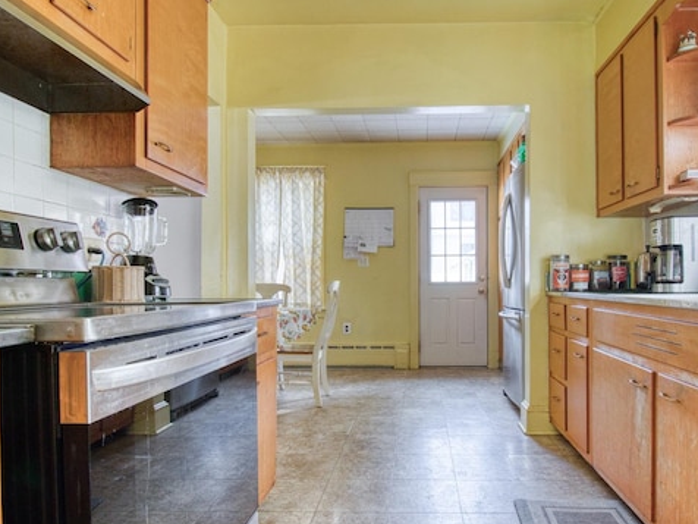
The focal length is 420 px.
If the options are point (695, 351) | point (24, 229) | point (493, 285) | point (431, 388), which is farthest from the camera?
point (493, 285)

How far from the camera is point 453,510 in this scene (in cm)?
167

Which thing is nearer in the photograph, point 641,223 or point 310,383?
point 641,223

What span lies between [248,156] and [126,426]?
2.21 metres

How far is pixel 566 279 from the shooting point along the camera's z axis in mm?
2375

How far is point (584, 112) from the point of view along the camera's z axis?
8.24 feet

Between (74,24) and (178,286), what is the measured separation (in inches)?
55.5

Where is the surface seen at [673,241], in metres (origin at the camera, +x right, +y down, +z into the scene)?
(1.52, -0.10, 1.82)

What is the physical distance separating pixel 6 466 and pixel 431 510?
1480mm

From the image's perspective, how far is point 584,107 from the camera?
99.0 inches

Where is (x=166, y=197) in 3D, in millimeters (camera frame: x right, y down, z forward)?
(-887, -314, 2205)

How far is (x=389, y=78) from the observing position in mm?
2648

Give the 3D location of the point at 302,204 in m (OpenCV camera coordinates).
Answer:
(-0.48, -0.62, 4.72)

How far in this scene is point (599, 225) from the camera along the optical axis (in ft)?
8.08

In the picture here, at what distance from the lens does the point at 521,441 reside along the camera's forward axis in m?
2.35

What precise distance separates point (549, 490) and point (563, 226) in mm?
1512

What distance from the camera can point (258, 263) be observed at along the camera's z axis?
15.6ft

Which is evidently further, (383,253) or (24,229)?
(383,253)

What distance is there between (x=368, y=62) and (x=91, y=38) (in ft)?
5.55

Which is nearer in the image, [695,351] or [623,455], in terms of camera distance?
[695,351]

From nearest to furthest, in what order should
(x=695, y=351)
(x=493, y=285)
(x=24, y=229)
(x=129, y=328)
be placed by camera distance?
(x=129, y=328)
(x=695, y=351)
(x=24, y=229)
(x=493, y=285)

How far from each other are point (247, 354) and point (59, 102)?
1.04 m

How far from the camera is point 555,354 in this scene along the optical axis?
2379 millimetres
